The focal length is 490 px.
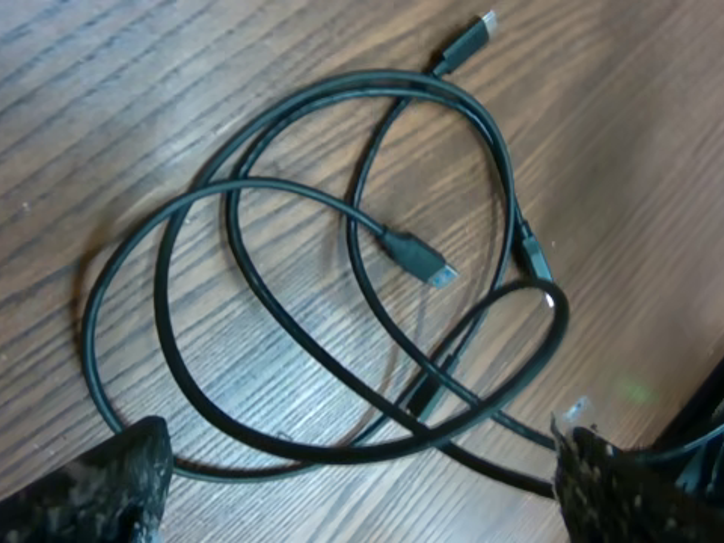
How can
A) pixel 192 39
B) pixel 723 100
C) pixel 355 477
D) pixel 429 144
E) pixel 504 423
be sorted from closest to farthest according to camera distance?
pixel 192 39 < pixel 429 144 < pixel 355 477 < pixel 504 423 < pixel 723 100

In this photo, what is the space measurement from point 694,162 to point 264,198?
29.4cm

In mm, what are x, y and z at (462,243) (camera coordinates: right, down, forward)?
(48, -13, 236)

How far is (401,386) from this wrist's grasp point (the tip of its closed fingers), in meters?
0.146

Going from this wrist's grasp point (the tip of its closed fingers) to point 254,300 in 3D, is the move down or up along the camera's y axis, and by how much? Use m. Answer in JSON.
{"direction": "up", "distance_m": 0.023}

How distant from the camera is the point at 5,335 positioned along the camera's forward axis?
0.153 meters

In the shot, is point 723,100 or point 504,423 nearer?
point 504,423

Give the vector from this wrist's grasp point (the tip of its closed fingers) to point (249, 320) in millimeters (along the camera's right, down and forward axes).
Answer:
(-44, -15, 96)

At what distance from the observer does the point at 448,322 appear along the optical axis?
0.243m

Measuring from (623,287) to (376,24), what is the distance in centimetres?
23.0

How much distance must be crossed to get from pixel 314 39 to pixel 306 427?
158 millimetres

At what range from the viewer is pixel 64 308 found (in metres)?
0.159

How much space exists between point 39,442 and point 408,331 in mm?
149

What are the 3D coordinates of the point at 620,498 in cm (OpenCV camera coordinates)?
(3.9, 3.4, 7.2)

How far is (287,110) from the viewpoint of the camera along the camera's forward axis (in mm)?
179

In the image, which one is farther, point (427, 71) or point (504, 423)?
point (504, 423)

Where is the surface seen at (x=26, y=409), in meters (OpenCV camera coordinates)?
(-0.110, 0.045, 0.161)

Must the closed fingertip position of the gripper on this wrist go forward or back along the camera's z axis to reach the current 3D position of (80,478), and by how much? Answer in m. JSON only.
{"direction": "back", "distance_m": 0.027}

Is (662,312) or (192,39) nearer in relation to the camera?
(192,39)

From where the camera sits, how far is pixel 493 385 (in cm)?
27.1

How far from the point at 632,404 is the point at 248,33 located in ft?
1.142

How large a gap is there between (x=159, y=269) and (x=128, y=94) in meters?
0.057

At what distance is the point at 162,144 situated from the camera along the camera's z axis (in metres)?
0.163

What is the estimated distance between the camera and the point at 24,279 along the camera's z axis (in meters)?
0.152

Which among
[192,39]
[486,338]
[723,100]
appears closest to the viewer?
[192,39]

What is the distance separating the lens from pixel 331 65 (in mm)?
184

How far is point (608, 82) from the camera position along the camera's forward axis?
0.854 feet
